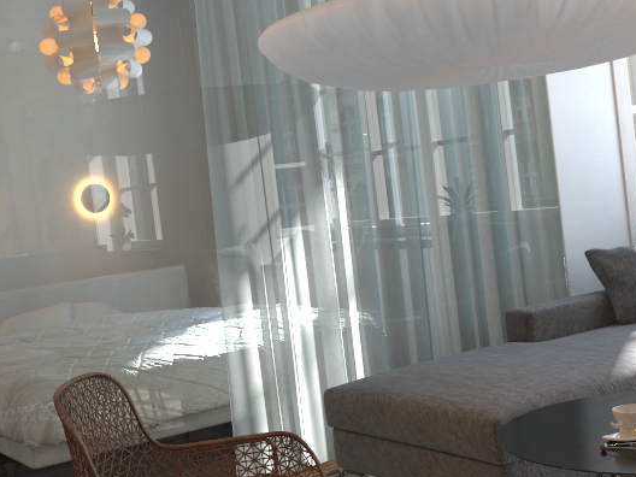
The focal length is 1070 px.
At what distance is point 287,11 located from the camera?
4.25 m

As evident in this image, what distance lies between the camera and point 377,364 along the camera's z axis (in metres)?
4.45

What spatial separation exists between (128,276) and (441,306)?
1.47 meters

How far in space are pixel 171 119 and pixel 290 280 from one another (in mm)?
795

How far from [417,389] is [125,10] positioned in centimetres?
172

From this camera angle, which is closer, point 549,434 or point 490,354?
point 549,434

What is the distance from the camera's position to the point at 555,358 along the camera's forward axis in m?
3.92

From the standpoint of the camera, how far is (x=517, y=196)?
16.1 ft

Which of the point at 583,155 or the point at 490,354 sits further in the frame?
the point at 583,155

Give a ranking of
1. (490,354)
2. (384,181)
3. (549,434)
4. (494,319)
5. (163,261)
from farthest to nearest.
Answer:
(494,319), (384,181), (490,354), (163,261), (549,434)

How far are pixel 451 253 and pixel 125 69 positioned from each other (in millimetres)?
1666

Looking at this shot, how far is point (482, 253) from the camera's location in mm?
4780

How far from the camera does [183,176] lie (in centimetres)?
398

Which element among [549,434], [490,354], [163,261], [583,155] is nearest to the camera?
[549,434]

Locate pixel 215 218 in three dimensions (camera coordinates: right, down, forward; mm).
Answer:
(-393, -76, 4046)

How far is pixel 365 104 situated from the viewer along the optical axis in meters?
4.45

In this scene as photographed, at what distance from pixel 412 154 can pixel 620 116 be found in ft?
4.30

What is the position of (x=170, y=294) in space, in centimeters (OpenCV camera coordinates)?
(-55, 21, 394)

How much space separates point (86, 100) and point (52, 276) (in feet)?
2.09

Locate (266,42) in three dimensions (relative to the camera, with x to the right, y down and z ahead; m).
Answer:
(-0.15, -0.57, 3.10)

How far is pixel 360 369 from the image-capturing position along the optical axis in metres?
4.40

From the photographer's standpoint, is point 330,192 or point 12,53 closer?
point 12,53

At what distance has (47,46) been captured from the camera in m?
3.70
